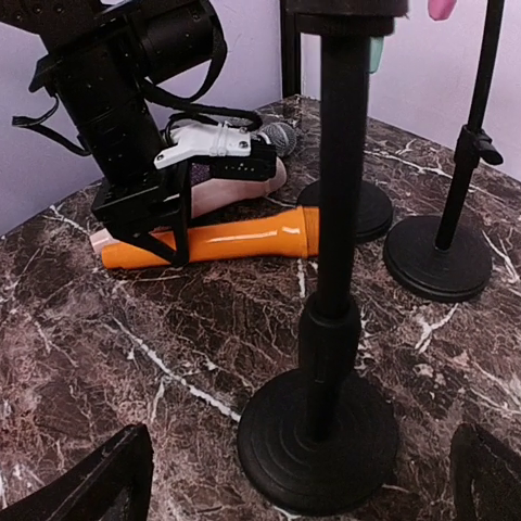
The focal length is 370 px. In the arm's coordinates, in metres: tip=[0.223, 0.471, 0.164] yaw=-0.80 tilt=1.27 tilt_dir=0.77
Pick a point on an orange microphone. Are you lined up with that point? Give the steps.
Orange microphone: at (290, 233)
Spot straight below the gripper: (297, 518)
Error right in the picture: about -0.008 m
Error up in the picture: about 0.224 m
Picture right, in the arm's axes = (cos(yaw), sin(yaw)) = (cos(-0.80), sin(-0.80)) = (0.697, -0.717)
Picture up, in the arm's axes = (-sin(yaw), cos(yaw)) = (0.717, 0.697)
Move = error right * picture right + error up * picture up = -0.008 * (0.697, -0.717) + 0.224 * (0.717, 0.697) = (0.155, 0.162) m
Target = tip + move = (0.223, 0.471) + (0.155, 0.162) = (0.378, 0.633) m
Distance to move = sqrt(0.155^2 + 0.162^2) = 0.224 m
Lined up (within 0.02 m)? 0.224 >= 0.02, so no
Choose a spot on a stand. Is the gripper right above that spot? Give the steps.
Stand: at (439, 259)
Spot straight below the gripper: (297, 518)
Error right in the picture: about 0.132 m
Error up in the picture: about 0.213 m
Picture right, in the arm's axes = (cos(yaw), sin(yaw)) = (cos(-0.80), sin(-0.80)) = (0.697, -0.717)
Picture up, in the arm's axes = (-sin(yaw), cos(yaw)) = (0.717, 0.697)
Move = error right * picture right + error up * picture up = 0.132 * (0.697, -0.717) + 0.213 * (0.717, 0.697) = (0.245, 0.054) m
Target = tip + move = (0.223, 0.471) + (0.245, 0.054) = (0.468, 0.525) m
Distance to move = sqrt(0.245^2 + 0.054^2) = 0.251 m
Lined up (within 0.02 m)? 0.251 >= 0.02, so no
